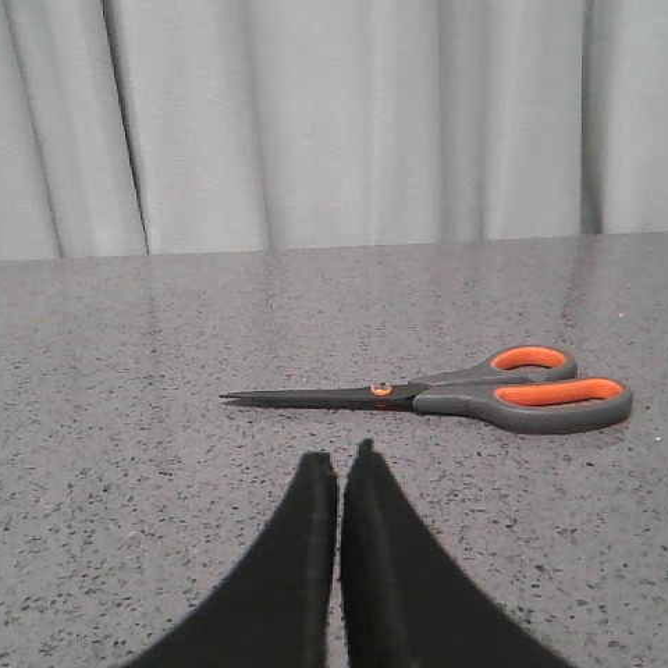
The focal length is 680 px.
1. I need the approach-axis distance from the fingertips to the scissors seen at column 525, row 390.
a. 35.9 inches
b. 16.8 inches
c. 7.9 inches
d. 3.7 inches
c. 7.9 inches
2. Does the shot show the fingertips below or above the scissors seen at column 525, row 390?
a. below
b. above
a. below
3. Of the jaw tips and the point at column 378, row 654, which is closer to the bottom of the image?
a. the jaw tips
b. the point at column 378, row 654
b. the point at column 378, row 654
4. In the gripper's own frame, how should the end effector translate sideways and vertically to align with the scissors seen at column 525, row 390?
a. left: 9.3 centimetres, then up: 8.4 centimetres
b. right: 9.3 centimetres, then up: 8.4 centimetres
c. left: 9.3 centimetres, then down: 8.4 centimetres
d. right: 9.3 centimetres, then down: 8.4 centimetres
d. right: 9.3 centimetres, then down: 8.4 centimetres
